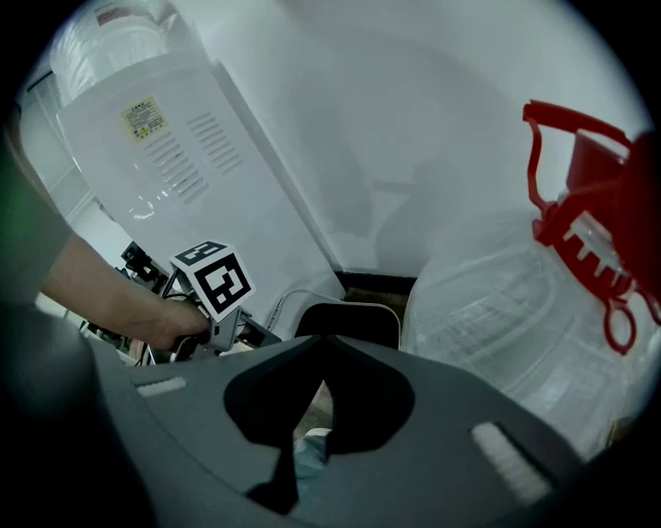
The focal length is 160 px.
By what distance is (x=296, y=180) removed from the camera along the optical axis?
326 millimetres

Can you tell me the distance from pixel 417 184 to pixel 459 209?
0.090m

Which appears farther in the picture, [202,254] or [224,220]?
[224,220]

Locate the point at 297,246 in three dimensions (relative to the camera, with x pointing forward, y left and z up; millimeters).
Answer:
(375, 79, 33)

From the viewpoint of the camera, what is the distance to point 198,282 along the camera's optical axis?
12.7 cm

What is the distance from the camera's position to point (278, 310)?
35.4 cm

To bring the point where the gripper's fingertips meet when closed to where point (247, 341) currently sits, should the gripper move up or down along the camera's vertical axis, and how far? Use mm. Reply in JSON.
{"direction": "down", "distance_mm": 61}

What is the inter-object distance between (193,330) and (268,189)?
273mm

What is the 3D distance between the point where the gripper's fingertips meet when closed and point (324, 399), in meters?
0.453

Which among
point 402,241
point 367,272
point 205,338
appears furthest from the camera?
point 367,272

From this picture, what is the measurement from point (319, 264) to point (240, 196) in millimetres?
269

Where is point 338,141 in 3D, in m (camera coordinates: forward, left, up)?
(0.226, -0.013, 0.201)

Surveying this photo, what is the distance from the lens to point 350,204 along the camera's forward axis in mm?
323

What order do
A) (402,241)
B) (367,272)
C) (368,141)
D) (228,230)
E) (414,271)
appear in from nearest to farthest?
1. (368,141)
2. (228,230)
3. (402,241)
4. (414,271)
5. (367,272)

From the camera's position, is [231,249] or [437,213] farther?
[437,213]

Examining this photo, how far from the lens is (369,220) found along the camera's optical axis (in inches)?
13.17

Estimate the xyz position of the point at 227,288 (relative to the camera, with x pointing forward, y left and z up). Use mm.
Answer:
(153, 113, -31)

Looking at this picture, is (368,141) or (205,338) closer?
(205,338)

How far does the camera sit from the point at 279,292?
35.1 centimetres

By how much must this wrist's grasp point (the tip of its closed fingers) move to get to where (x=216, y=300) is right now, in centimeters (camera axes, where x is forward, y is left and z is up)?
(3.4, 11.3, 1.1)

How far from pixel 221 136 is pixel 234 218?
14.7 centimetres

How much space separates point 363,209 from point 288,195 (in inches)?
6.77

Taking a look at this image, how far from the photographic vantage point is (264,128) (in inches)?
9.41

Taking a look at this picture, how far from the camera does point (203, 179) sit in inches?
7.58

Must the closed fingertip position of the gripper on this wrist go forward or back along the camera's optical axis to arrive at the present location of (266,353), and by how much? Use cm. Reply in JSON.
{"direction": "back", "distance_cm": 3.0}

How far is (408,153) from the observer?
0.198 metres

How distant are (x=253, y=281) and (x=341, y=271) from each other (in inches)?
12.31
